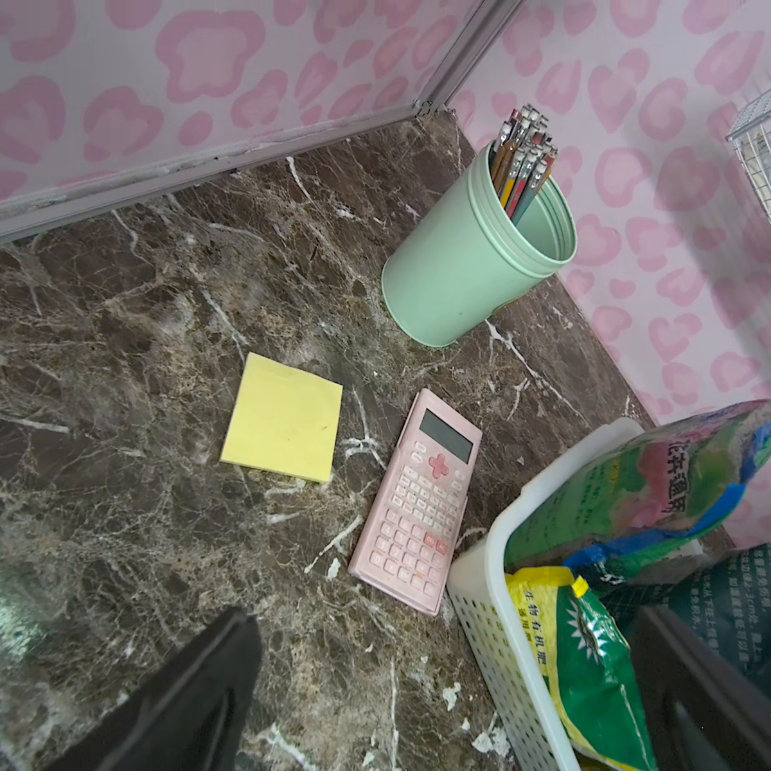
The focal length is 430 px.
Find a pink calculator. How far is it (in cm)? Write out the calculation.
Location: (402, 555)
Edges: (391, 594), (461, 416)
Span in pixels = sqrt((461 - 391)**2 + (594 - 416)**2) = 191 px
Actual span ~ 15.8 cm
Distance = focal length * actual span / span in pixels = 430 * 15.8 / 191 = 35.6 cm
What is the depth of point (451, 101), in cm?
61.1
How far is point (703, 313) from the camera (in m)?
0.603
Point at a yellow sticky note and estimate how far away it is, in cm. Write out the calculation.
Location: (286, 410)
Edges: (234, 406), (336, 434)
Span in pixels = sqrt((336 - 234)**2 + (434 - 406)**2) = 106 px
Actual span ~ 7.4 cm
Distance = focal length * actual span / span in pixels = 430 * 7.4 / 106 = 30.0 cm
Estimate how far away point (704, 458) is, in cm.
25.1
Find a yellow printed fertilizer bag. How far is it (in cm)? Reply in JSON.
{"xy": [573, 635], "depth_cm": 26.8}
